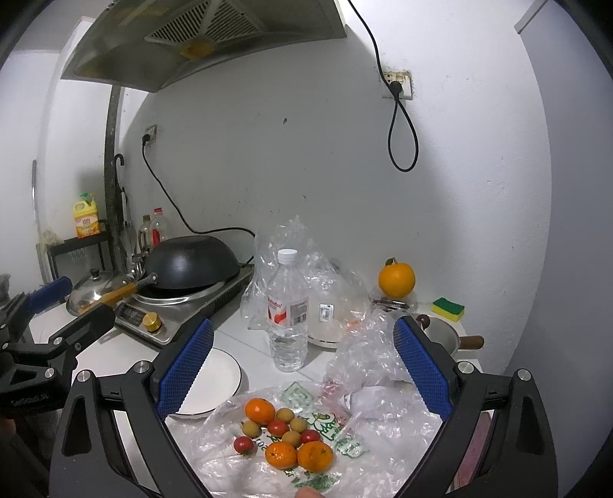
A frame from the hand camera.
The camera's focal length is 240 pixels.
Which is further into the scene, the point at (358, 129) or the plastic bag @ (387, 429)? point at (358, 129)
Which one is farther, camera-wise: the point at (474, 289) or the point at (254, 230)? point at (254, 230)
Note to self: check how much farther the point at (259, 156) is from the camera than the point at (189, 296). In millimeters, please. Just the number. 185
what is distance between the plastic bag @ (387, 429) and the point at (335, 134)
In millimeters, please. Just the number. 679
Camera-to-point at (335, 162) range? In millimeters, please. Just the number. 625
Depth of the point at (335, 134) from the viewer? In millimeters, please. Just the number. 605
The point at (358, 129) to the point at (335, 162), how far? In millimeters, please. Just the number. 118
